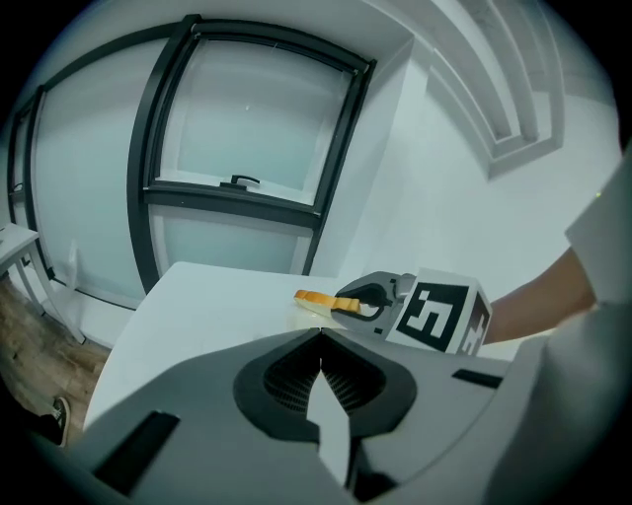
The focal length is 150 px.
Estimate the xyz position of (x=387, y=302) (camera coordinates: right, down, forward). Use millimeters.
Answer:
(98, 68, 191)

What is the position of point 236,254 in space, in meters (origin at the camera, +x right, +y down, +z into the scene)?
(-0.428, 0.008, 0.736)

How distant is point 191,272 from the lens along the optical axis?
32.7 cm

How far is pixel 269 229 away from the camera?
72.7 cm

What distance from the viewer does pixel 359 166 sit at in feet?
1.58

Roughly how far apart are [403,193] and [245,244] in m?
0.76

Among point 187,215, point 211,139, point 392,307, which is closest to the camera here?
point 392,307

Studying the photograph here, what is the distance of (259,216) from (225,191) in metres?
0.18

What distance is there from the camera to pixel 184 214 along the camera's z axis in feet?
1.82

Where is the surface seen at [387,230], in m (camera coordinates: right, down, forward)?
(0.278, -0.092, 0.553)

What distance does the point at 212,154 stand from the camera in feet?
1.61

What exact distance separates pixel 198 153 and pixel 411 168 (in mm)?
865

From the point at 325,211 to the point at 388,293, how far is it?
547mm

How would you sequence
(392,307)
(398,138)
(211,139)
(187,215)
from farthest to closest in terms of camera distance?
(187,215) > (211,139) > (398,138) > (392,307)

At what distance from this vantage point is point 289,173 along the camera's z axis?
24.89 inches

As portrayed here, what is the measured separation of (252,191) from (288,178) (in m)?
0.18

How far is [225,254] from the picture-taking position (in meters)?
0.72

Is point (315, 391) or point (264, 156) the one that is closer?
point (315, 391)

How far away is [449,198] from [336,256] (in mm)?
632

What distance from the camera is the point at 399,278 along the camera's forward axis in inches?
7.75

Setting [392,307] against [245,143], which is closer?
[392,307]

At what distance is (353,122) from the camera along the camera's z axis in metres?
0.52
